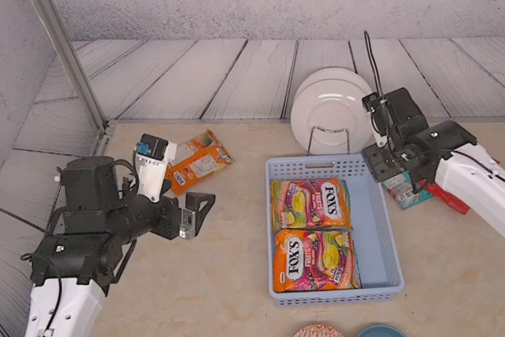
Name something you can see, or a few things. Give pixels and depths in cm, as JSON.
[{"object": "metal wire plate rack", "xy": [315, 128], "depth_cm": 104.3}]
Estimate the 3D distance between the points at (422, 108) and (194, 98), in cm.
62.2
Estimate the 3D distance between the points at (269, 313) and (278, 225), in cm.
18.2
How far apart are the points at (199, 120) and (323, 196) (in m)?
0.451
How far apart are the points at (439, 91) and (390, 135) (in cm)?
59.4
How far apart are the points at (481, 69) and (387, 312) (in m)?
0.653
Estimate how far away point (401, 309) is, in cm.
89.7
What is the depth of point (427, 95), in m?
1.207
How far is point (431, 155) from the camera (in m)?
0.589
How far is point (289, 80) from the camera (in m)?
1.163
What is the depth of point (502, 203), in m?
0.533
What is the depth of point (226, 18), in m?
1.031
